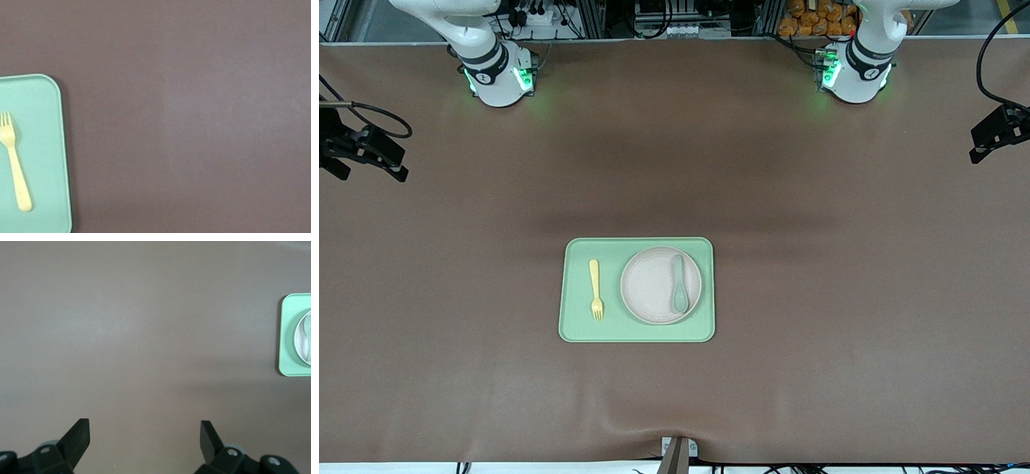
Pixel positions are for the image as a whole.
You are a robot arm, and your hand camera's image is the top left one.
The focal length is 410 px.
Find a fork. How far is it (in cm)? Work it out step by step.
Position in the image: (14, 162)
Opposite edges: (1, 112), (25, 212)
Size in the image = √((25 − 1)² + (212 − 112)²) = 103 px
Actual size ≈ 16.0 cm
Depth = focal length × actual size ÷ size in the image = 410 × 16.0 ÷ 103 = 63.7 cm
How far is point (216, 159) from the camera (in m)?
0.621
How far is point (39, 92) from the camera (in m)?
0.626
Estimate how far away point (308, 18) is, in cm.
60.2
